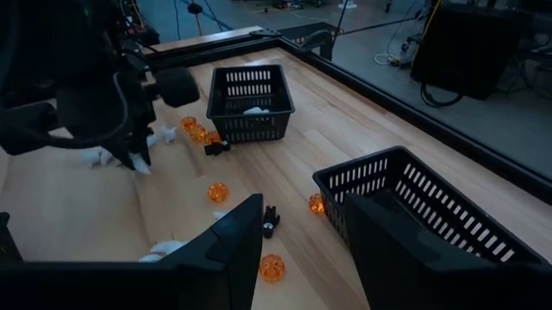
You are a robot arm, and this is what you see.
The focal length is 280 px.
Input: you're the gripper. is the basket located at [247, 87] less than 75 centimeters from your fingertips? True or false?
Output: true
